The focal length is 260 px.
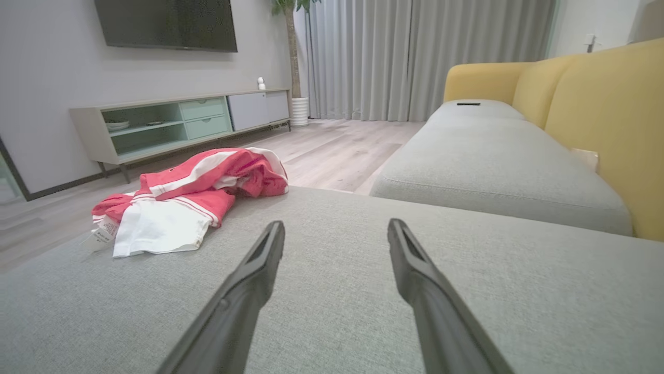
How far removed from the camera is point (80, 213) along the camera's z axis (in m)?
1.37

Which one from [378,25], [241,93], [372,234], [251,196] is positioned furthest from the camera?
[378,25]

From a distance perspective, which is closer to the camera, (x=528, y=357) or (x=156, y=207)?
(x=528, y=357)

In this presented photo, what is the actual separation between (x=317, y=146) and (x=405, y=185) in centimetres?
191.8

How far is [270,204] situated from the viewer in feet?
1.47

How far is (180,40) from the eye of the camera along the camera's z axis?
6.927ft

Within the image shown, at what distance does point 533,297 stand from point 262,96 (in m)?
2.95

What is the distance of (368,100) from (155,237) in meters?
3.92

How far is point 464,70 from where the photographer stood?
2455mm

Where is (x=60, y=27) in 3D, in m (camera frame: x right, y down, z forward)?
(-1.710, -1.131, 1.477)

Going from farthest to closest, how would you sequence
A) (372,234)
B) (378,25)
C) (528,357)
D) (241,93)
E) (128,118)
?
(378,25) → (241,93) → (128,118) → (372,234) → (528,357)

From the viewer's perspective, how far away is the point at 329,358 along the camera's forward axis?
197 mm

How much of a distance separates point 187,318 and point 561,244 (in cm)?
43.6

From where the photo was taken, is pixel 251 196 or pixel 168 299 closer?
pixel 168 299

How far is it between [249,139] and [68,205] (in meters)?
1.75

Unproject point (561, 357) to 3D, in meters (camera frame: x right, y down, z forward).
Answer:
(0.171, 0.111, 0.181)

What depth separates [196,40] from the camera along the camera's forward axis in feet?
7.33

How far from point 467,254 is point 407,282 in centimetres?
24.8

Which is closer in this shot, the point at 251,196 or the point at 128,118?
the point at 251,196

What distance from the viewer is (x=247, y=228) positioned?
1.222 feet

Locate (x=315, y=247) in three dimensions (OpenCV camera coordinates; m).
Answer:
(-0.021, 0.050, 0.319)

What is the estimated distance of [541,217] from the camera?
1.738 feet

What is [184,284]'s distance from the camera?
28.0 centimetres
